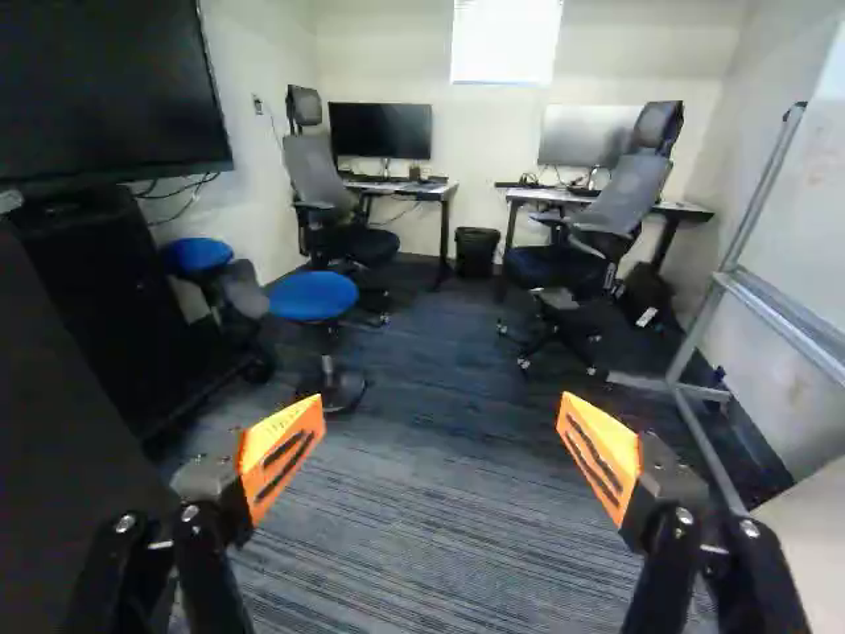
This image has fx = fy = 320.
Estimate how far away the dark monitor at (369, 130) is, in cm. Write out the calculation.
True size ≈ 78.3 cm
Opposite edges: (332, 129), (431, 132)
Apparent size = √((431 - 332)² + (132 - 129)²) = 99 px
Distance from the camera = focal length · true size / apparent size = 320 · 78.3 / 99 = 253.1 cm
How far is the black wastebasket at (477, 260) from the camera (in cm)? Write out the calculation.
True size ≈ 41.4 cm
Opposite edges: (477, 227), (477, 278)
Apparent size = 278 - 227 = 51 px
Distance from the camera = focal length · true size / apparent size = 320 · 41.4 / 51 = 259.8 cm
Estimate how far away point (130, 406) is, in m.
1.080
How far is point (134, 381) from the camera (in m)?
1.081
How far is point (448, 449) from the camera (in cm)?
125.2
